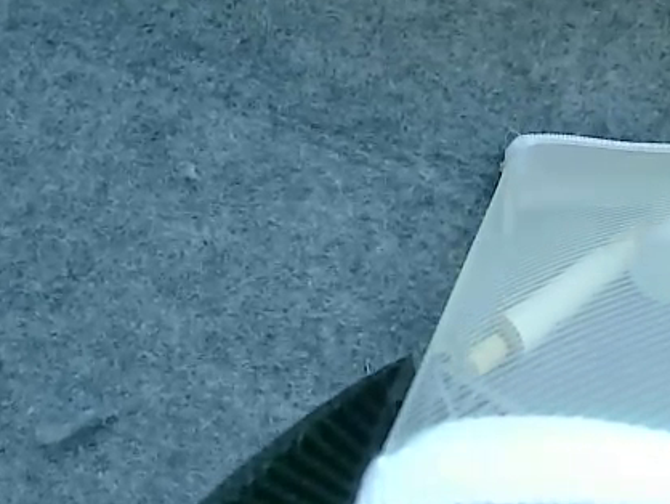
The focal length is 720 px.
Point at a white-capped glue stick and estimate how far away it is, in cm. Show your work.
Pixel: (531, 320)
Opposite edges: (470, 363), (633, 249)
Size in pixels = sqrt((633 - 470)^2 + (363 - 249)^2) = 199 px
Actual size ≈ 7.0 cm
Distance = focal length * actual size / size in pixels = 720 * 7.0 / 199 = 25.3 cm
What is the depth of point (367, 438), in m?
0.115
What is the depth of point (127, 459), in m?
0.269
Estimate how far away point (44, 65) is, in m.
0.292
